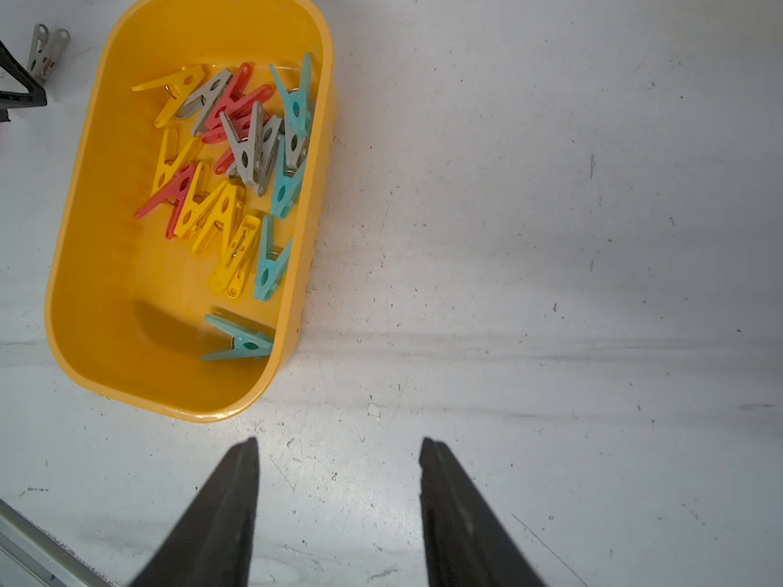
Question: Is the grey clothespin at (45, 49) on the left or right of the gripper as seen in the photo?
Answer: left

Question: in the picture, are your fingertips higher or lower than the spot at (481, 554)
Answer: higher

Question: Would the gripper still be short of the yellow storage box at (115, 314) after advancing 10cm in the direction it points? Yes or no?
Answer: yes

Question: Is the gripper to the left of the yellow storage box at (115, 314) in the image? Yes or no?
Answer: no

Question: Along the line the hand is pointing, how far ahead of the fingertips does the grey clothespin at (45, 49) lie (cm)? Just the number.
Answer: 33.7

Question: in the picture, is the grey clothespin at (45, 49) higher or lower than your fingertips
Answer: higher

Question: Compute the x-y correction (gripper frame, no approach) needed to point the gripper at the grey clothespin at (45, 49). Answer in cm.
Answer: 28.1 left; 7.6 up

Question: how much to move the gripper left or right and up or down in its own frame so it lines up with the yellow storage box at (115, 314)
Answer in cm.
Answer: 17.1 left; 8.8 down

